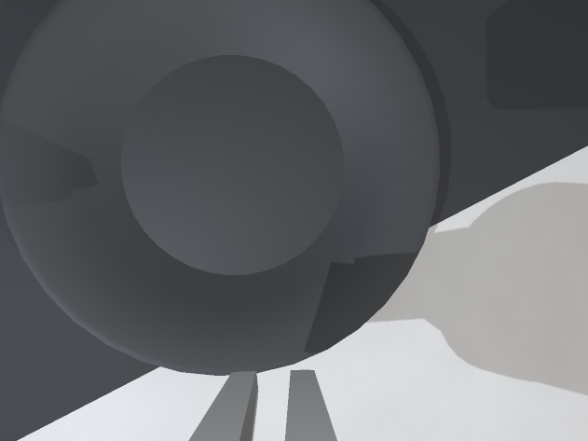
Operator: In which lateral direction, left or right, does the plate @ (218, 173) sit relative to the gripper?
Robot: Left, that's it.
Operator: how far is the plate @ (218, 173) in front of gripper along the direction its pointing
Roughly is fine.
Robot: Looks like 9 centimetres.
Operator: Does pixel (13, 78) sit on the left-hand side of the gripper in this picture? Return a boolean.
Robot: true
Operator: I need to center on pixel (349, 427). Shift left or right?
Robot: Right, judging by the image.
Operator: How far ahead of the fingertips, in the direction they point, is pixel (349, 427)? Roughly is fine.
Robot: 6 centimetres ahead.
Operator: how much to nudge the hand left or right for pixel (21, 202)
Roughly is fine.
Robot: I'd say 10 centimetres left.
